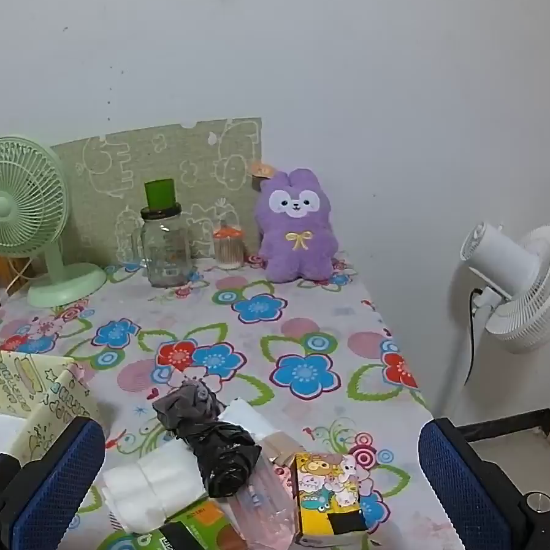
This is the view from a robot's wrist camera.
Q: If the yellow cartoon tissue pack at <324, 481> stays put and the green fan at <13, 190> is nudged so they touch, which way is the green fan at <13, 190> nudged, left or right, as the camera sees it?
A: right
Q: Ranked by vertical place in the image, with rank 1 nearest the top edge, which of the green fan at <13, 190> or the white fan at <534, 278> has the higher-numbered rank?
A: the white fan
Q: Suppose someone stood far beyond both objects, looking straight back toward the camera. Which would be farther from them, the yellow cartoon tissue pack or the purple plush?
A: the yellow cartoon tissue pack
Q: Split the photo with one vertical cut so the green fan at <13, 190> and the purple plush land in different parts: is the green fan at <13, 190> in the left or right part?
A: left
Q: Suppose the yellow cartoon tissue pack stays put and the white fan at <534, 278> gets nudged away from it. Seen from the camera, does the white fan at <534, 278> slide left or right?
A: right
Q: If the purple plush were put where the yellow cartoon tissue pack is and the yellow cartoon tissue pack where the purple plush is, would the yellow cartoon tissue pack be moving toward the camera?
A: no
